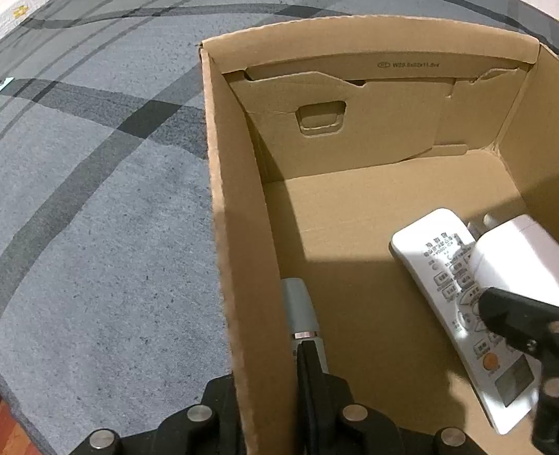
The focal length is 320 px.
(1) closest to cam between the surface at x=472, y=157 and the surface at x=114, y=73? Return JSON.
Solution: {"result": "surface at x=472, y=157"}
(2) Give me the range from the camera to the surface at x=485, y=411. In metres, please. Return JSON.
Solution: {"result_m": 0.130}
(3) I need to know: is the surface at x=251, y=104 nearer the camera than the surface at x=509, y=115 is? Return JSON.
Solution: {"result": true}
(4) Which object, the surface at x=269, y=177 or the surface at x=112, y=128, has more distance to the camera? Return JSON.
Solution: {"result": "surface at x=112, y=128"}
